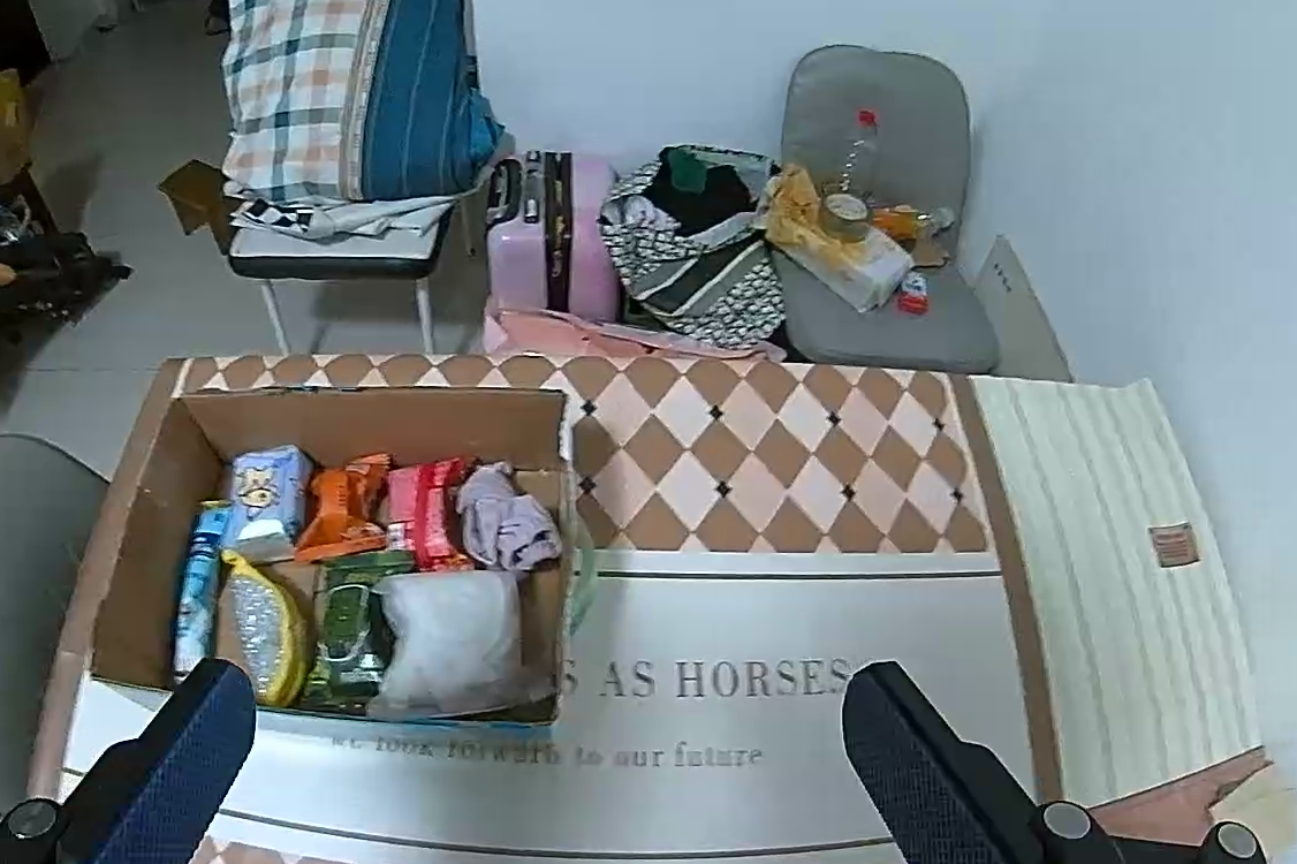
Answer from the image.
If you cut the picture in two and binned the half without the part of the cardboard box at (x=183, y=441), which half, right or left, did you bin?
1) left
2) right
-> 2
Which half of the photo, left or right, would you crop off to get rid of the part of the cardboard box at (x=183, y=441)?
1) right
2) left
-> 2
